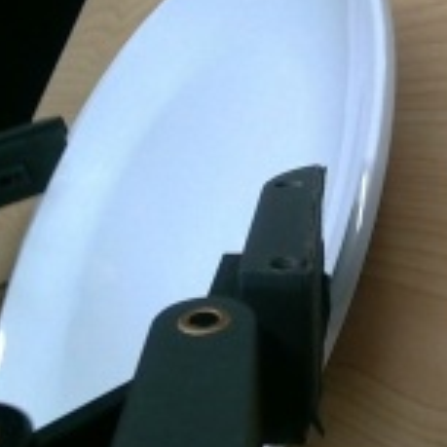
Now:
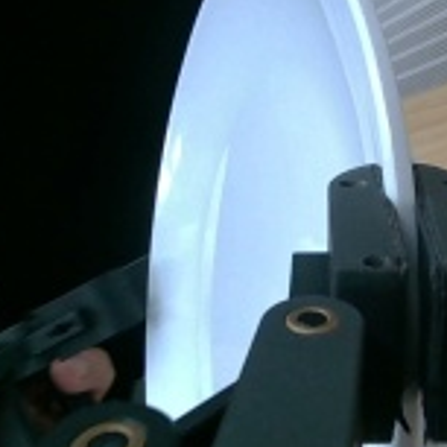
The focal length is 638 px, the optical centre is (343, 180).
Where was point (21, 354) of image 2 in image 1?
moved
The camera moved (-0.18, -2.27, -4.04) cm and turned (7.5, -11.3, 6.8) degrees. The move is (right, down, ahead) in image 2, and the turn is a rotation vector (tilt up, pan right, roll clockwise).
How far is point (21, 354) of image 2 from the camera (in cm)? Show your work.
Same point in image 1: it moved, so can't triangulate
Depth ≈ 24.0 cm
